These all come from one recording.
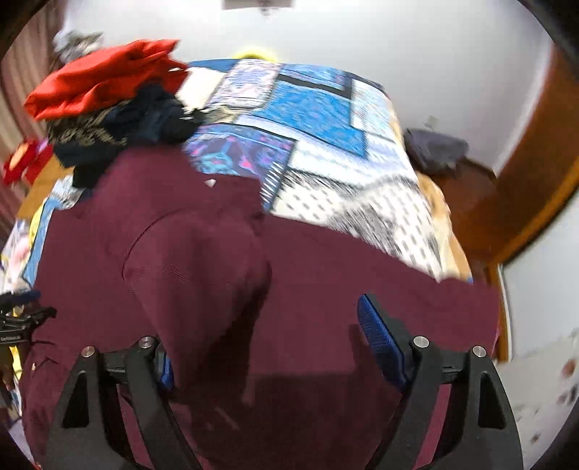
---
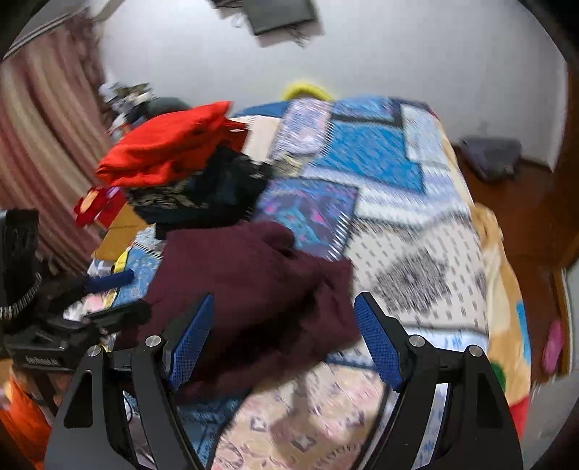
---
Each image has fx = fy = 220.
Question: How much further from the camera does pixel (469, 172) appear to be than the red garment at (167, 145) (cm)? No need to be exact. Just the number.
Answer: 72

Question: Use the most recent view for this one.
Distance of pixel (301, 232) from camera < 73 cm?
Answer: Yes

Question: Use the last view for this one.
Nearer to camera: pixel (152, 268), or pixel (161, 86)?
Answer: pixel (152, 268)

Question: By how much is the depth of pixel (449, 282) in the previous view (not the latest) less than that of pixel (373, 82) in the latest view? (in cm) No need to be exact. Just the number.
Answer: 88

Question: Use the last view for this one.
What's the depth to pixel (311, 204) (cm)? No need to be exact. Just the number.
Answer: 40

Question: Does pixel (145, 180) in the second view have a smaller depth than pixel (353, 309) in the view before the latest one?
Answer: No

